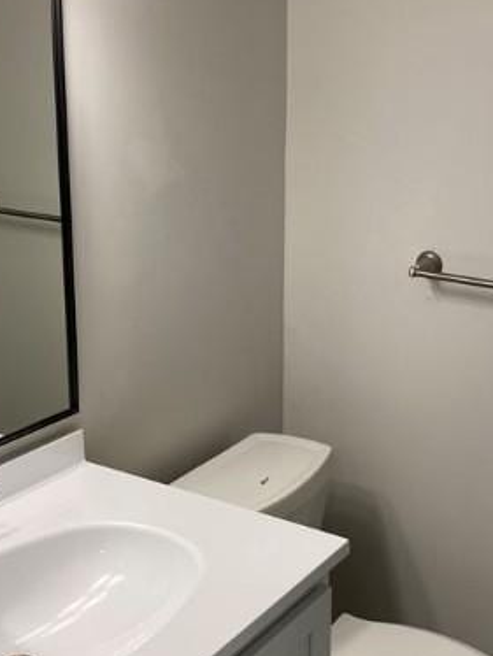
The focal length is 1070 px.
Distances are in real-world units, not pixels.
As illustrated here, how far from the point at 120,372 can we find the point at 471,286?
0.70 metres

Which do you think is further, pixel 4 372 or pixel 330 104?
pixel 330 104

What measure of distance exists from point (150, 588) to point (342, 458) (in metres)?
0.89

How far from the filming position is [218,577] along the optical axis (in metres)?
1.47

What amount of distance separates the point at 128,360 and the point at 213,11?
0.66 meters

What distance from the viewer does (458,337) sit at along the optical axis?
7.00ft

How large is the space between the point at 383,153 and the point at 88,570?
1.03 m

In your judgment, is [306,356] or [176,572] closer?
[176,572]

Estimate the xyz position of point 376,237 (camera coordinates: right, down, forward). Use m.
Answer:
(0.27, -0.18, 2.19)

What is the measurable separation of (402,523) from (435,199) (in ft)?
2.33

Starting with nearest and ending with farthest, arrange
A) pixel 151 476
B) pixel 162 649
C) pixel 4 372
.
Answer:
1. pixel 162 649
2. pixel 4 372
3. pixel 151 476

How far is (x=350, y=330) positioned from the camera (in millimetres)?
2284

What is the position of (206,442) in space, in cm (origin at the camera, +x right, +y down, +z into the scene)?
(-8, 23, 217)

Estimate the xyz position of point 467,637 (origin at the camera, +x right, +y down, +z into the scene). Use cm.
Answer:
(48, 67, 230)

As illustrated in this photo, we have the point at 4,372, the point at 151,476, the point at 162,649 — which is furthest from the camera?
the point at 151,476

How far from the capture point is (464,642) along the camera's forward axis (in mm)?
2285

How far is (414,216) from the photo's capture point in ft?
7.01

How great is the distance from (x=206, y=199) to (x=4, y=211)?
1.62 feet

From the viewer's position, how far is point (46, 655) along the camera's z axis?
1448 millimetres

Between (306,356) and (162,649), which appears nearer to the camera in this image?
(162,649)

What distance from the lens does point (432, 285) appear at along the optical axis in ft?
7.03

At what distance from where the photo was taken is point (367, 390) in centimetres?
229

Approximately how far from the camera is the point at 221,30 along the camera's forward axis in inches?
79.6
